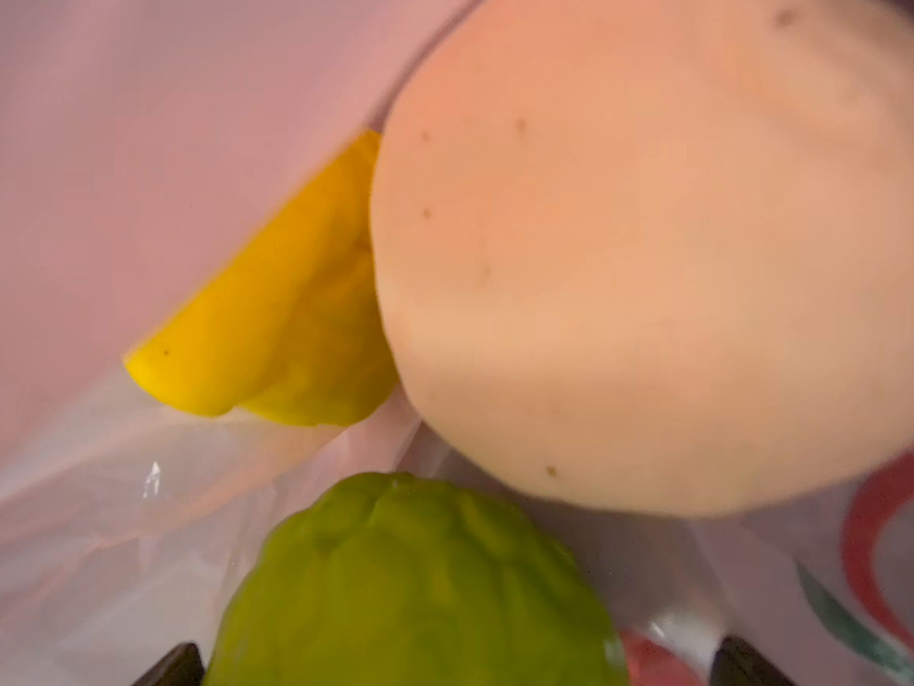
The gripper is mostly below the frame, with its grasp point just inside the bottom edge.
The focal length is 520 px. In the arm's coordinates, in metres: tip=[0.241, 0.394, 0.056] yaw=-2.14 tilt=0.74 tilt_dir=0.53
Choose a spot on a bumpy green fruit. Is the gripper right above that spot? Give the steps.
Bumpy green fruit: at (402, 564)
Going straight down, the gripper lands at: (447, 669)
Gap right in the image: about 0.000 m
Gap up in the image: about 0.024 m
Image right, in the arm's axes = (cos(yaw), sin(yaw)) = (cos(-2.14), sin(-2.14)) = (-0.539, -0.842)
Image up, in the arm's axes = (-sin(yaw), cos(yaw)) = (0.842, -0.539)
Move = gap right * image right + gap up * image up = 0.000 * (-0.539, -0.842) + 0.024 * (0.842, -0.539) = (0.020, -0.013) m
New position = tip + move = (0.241, 0.394) + (0.020, -0.013) = (0.261, 0.381) m
Distance to move = sqrt(0.020^2 + (-0.013)^2) = 0.024 m
Lined up (within 0.02 m)? 0.024 >= 0.02, so no
